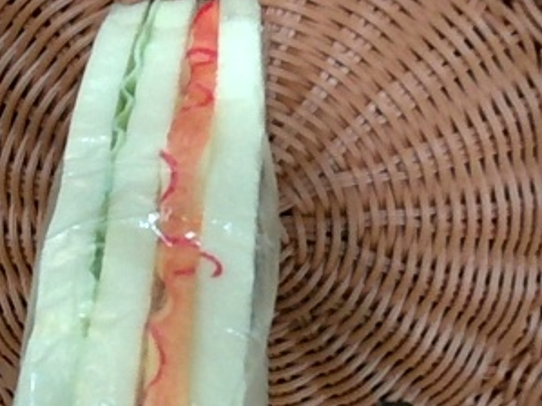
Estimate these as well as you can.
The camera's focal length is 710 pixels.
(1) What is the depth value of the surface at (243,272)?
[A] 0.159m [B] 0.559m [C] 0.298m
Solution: A
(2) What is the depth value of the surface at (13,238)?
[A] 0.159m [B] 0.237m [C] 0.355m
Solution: B
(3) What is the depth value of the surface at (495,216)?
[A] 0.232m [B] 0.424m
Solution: A
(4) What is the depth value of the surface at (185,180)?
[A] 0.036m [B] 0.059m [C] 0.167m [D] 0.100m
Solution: C
